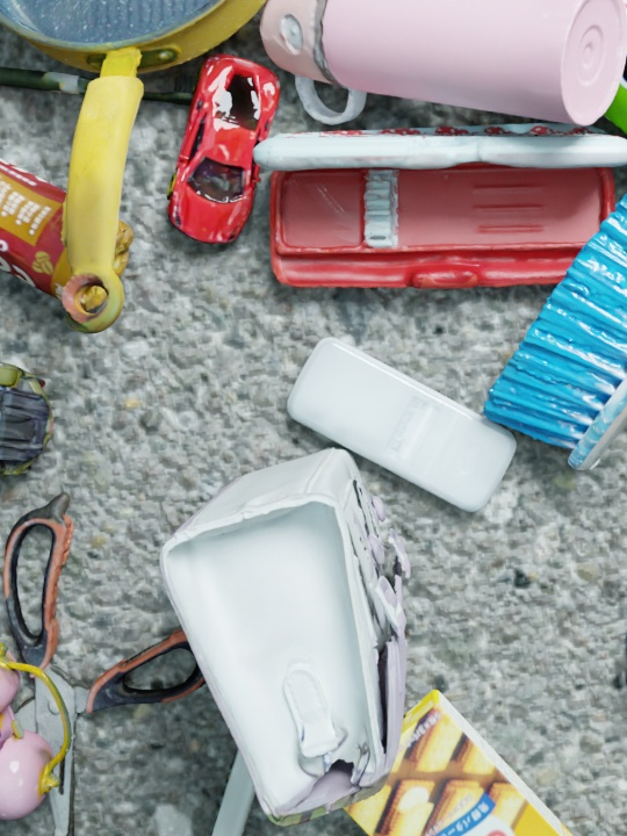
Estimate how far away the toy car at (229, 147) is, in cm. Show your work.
Edges: (245, 59), (199, 241)
Actual size ≈ 10.8 cm
Size in the image = √((245 - 199)² + (241 - 59)²) = 188 px
Focal length ≈ 1070 px
Depth = focal length × actual size / size in the image = 1070 × 10.8 / 188 = 61.5 cm
